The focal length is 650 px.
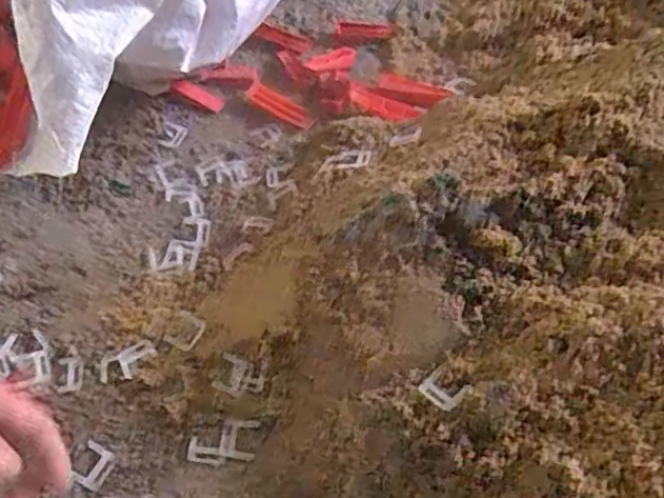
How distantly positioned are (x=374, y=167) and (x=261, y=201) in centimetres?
12.7

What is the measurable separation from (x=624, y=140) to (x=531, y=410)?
0.251 meters

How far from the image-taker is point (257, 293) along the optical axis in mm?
562

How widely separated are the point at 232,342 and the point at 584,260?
0.300 meters

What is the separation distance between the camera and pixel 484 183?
0.545 meters

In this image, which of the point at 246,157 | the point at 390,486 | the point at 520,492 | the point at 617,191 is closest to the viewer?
the point at 520,492

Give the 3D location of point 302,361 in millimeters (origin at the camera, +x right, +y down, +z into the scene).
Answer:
(-24, 93, 533)

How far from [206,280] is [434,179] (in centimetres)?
22.9

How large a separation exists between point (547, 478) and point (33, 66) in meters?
0.487

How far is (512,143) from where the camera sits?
56.8 centimetres

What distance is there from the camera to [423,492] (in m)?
0.481

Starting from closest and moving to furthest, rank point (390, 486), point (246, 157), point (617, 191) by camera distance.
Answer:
point (390, 486), point (617, 191), point (246, 157)

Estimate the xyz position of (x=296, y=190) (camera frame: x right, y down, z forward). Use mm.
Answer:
(-35, -58, 638)

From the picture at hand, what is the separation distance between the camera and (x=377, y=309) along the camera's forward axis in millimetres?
507

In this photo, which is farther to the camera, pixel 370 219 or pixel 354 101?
pixel 354 101

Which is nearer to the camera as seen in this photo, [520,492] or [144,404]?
[520,492]

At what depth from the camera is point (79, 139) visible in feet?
1.719

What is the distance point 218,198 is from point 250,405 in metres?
0.227

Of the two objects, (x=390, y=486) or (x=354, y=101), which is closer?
(x=390, y=486)

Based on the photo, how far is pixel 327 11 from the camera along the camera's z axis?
2.697 ft

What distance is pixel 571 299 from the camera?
1.637ft

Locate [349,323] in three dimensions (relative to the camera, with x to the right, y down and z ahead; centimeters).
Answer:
(1.4, 5.9, 50.9)

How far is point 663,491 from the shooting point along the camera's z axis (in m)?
0.408
